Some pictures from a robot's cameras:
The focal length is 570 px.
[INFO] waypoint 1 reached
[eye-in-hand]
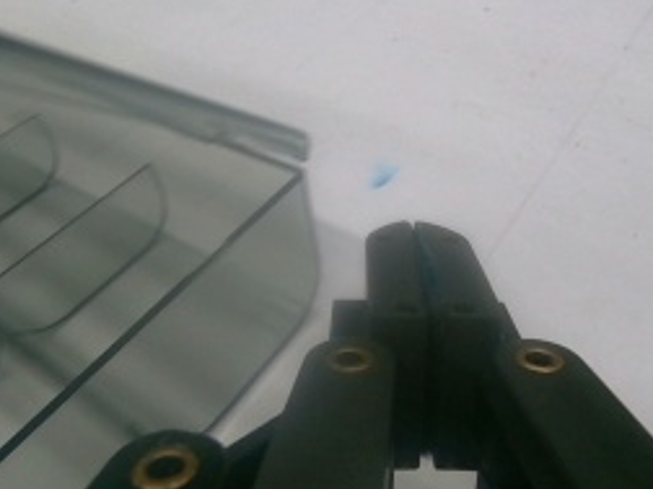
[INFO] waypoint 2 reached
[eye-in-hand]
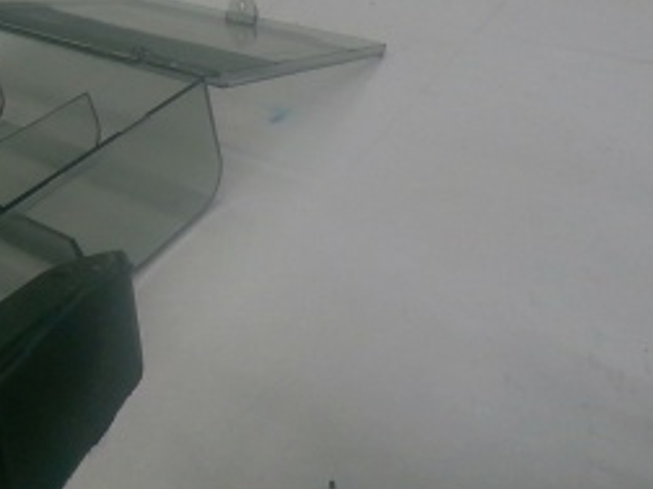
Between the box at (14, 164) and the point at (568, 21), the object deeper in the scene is the point at (568, 21).
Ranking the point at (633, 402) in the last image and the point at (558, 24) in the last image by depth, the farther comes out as the point at (558, 24) in the last image.
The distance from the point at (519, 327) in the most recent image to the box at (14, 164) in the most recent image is 18.8 cm.
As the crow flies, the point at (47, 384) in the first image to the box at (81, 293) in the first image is 3.1 cm.
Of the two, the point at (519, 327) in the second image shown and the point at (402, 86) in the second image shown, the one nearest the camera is the point at (519, 327) in the second image shown.
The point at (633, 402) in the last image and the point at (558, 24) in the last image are 23.0 cm apart.
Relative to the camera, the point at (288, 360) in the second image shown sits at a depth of 15.1 cm.
